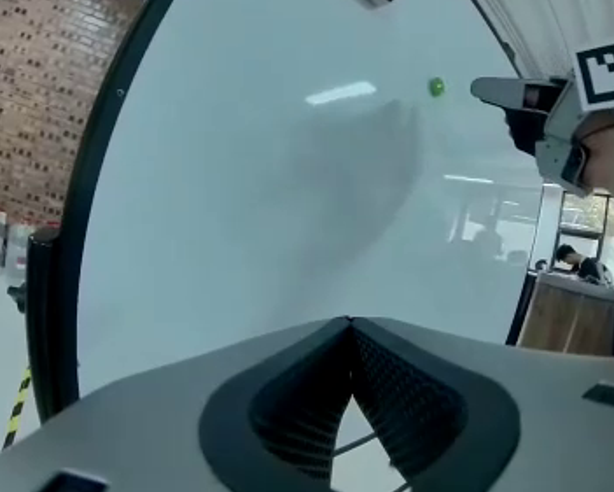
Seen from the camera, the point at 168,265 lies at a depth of 21.8 cm.
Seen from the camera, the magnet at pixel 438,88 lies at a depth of 31.5 cm.
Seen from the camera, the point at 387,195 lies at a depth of 31.7 cm.
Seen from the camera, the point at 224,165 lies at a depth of 21.6 cm.
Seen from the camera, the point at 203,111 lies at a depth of 19.4 cm.
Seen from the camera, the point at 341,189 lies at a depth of 28.1 cm.
